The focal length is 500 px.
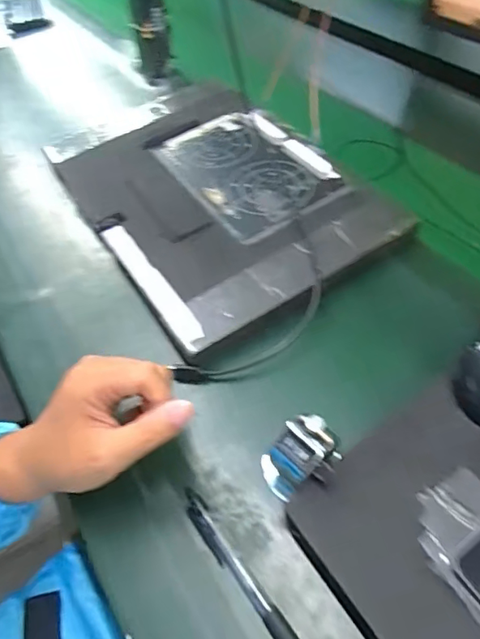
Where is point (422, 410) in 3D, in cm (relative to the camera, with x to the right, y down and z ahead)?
(12.9, 6.1, 36.9)

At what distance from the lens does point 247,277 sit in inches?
17.87

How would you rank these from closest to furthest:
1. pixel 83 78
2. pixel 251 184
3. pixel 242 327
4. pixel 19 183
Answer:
1. pixel 242 327
2. pixel 251 184
3. pixel 19 183
4. pixel 83 78

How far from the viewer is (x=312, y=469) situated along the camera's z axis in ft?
1.106

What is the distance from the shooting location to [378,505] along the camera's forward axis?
0.337m

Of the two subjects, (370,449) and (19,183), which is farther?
(19,183)

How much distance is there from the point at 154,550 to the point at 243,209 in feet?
1.016

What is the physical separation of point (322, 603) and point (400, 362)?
18.9 centimetres

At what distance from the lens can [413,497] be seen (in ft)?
1.108

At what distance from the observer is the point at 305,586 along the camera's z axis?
0.341 metres

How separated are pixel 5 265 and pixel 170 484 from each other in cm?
29.5

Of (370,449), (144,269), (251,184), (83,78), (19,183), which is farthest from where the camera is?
(83,78)

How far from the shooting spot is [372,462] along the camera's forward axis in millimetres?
352

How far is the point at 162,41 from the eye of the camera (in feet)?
2.300

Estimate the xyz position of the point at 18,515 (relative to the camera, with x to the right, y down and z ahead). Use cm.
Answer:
(-15.7, 13.6, 37.5)

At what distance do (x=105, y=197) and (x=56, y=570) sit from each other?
385 mm

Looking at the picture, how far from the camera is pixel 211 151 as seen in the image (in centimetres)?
57.1

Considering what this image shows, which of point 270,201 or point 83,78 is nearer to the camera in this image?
point 270,201

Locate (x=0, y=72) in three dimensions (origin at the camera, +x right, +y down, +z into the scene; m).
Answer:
(-0.390, -0.404, 0.769)

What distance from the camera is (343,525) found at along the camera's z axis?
1.103 ft

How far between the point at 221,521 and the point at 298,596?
0.065 meters

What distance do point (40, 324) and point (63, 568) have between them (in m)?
0.254
